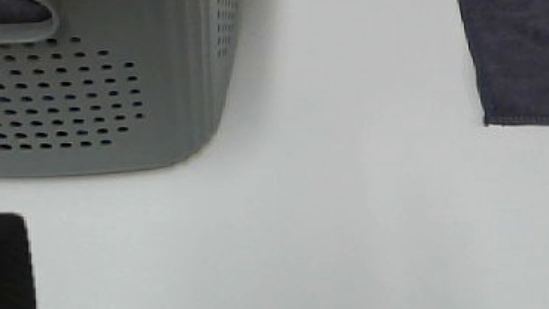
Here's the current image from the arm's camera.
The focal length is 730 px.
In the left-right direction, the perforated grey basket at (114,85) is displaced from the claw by 8.9 centimeters to the left.
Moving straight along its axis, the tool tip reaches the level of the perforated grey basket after 23.3 centimeters.
